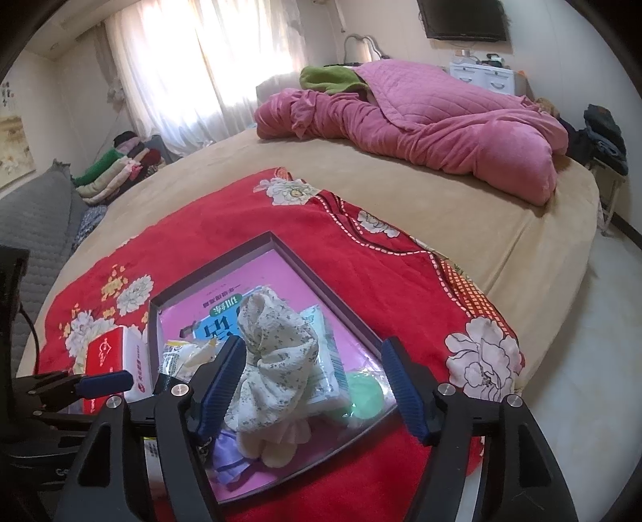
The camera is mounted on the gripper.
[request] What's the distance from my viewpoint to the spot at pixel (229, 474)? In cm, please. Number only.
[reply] 14.3
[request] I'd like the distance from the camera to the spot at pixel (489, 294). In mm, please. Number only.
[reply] 236
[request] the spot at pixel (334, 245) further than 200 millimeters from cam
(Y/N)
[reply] Y.
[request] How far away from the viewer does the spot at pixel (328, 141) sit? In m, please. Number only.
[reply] 0.808
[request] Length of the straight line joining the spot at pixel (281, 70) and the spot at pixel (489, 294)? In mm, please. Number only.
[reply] 3145
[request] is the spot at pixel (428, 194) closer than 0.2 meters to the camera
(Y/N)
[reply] N.
